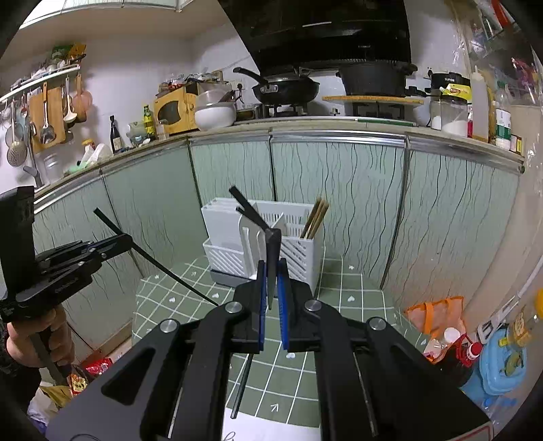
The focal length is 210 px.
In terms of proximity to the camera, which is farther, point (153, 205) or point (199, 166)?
point (199, 166)

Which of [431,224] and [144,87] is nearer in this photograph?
[431,224]

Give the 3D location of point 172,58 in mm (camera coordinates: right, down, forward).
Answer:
(-750, -1228, 1135)

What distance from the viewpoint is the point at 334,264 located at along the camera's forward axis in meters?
0.499

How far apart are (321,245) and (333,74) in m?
1.038

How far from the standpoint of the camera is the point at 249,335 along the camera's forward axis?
69 millimetres

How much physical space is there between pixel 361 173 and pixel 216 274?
49.2 cm

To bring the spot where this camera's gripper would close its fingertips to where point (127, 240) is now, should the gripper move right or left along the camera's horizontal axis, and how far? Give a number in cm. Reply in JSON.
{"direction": "left", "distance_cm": 15.4}

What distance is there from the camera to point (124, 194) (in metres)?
0.679

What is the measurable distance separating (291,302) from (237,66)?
5.111 ft

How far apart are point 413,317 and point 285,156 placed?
0.685 meters

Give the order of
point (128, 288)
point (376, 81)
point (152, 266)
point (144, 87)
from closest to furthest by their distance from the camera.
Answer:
point (376, 81)
point (128, 288)
point (152, 266)
point (144, 87)

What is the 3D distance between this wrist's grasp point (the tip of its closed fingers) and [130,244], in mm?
165

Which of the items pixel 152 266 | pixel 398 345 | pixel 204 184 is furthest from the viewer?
pixel 204 184

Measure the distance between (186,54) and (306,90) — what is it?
4.014 feet

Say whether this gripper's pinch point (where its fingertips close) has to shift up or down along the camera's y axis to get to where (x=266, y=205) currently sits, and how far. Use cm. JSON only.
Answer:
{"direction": "up", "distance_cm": 6.0}

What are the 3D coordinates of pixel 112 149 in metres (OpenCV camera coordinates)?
(-0.986, -0.425, 0.987)

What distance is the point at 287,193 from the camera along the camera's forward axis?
0.752m

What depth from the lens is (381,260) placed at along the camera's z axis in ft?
2.148

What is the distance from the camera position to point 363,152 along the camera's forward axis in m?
0.546

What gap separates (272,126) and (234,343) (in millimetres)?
702

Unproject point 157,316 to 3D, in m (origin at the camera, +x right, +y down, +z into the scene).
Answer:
(-0.249, 0.222, 0.378)

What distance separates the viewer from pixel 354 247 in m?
0.697

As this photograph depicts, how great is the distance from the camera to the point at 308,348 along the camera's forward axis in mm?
67

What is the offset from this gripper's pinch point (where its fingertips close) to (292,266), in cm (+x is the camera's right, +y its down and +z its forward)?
(3.9, 5.2, 23.6)

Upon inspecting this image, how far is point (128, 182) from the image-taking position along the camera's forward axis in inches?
27.05

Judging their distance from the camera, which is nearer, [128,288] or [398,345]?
[398,345]
